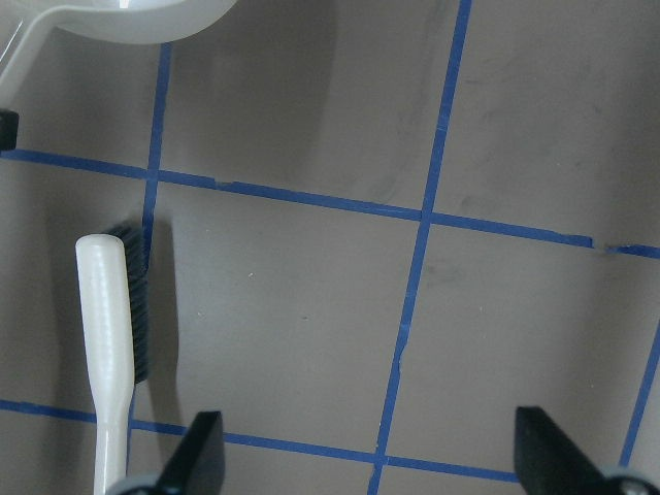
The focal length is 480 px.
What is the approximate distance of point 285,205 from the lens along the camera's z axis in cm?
42.0

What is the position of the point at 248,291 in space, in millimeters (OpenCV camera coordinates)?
(-80, 43, 432)

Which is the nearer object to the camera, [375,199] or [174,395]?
[375,199]

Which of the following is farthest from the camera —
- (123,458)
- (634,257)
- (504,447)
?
(504,447)

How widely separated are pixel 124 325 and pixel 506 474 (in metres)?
0.380

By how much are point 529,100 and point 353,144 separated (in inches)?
6.10

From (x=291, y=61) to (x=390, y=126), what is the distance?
10.0cm

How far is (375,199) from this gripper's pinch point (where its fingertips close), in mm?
279

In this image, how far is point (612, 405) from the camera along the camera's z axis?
1.477 ft

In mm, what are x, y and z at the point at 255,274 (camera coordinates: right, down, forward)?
(-73, 28, 430)

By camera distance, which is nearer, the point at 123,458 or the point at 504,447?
the point at 123,458

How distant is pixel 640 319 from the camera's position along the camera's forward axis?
0.437m

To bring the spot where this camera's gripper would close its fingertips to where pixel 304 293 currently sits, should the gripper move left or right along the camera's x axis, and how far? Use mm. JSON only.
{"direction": "left", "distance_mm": 39}

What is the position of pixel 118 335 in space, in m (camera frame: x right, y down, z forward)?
(-0.174, 0.073, 0.380)

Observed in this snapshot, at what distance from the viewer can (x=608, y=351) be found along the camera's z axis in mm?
442

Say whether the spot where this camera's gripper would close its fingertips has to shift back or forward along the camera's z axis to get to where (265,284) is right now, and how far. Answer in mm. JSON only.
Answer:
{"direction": "forward", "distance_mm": 272}

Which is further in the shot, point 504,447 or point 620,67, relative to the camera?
point 504,447

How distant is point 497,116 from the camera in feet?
1.340

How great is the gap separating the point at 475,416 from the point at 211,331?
0.855 ft

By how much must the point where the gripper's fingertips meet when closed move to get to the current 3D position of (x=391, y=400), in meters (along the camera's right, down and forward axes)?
(0.041, 0.087, 0.289)

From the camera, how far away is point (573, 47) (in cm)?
40.0

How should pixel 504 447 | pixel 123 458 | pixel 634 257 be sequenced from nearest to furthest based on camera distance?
1. pixel 123 458
2. pixel 634 257
3. pixel 504 447

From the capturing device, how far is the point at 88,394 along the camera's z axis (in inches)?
17.62

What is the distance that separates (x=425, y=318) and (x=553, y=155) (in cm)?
18.2

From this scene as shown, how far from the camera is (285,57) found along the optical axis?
0.400 m

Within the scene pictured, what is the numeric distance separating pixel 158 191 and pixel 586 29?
1.279 ft

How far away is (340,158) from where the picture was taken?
414 millimetres
